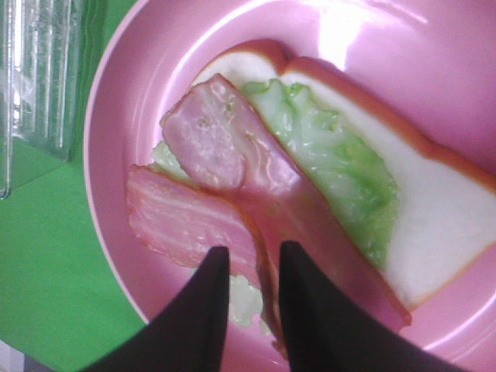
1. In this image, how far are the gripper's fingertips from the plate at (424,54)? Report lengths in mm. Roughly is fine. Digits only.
101
